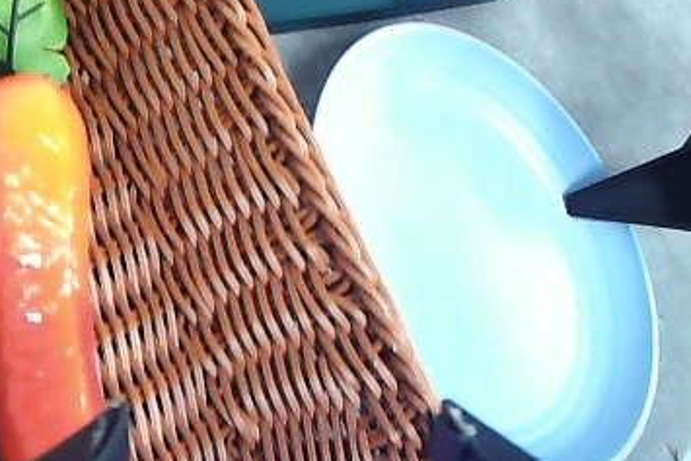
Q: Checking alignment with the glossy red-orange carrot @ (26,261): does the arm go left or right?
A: left
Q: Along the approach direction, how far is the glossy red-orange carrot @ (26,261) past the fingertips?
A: 0.092 metres
